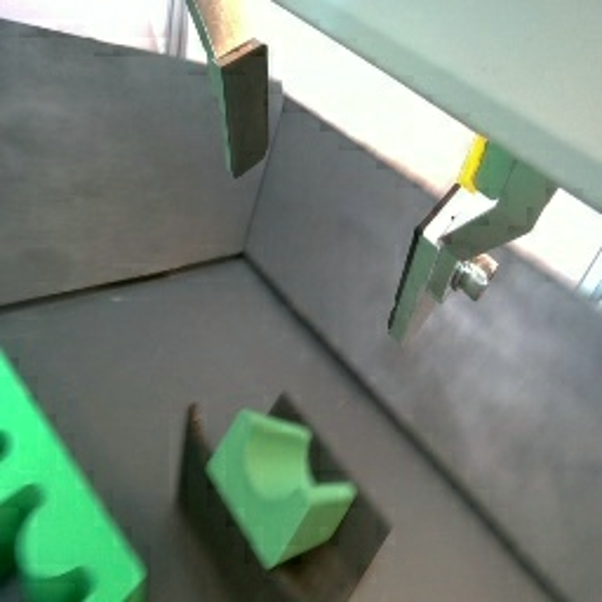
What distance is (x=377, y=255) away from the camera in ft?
1.510

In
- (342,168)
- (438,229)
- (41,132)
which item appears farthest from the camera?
(342,168)

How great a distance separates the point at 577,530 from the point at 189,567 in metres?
0.328

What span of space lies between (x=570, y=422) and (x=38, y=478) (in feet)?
1.409

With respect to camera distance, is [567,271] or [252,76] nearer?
[252,76]

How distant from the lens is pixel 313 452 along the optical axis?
0.300 m

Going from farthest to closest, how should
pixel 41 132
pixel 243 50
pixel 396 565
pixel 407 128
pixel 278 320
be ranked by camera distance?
1. pixel 407 128
2. pixel 278 320
3. pixel 41 132
4. pixel 396 565
5. pixel 243 50

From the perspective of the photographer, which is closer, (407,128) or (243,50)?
(243,50)

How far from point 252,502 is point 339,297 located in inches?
10.99

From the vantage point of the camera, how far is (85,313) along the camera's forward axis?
0.365 metres

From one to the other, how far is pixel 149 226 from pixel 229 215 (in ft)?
0.379

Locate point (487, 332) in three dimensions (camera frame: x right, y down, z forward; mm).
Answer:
(209, 24, 393)

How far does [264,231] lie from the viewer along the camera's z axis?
20.60 inches

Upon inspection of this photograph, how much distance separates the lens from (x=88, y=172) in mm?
389

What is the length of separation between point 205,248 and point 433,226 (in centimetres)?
40.8

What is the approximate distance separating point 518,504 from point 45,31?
579 millimetres

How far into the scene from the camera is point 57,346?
0.329m

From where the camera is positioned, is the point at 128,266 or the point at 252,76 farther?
the point at 128,266

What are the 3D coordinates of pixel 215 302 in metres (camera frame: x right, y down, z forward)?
(-0.094, -0.001, 0.443)

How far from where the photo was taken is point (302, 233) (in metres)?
0.503

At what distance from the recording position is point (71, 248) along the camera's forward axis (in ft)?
1.224

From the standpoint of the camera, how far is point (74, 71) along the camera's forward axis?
388mm

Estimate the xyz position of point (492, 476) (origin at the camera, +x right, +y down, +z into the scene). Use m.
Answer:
(0.191, 0.124, 0.350)
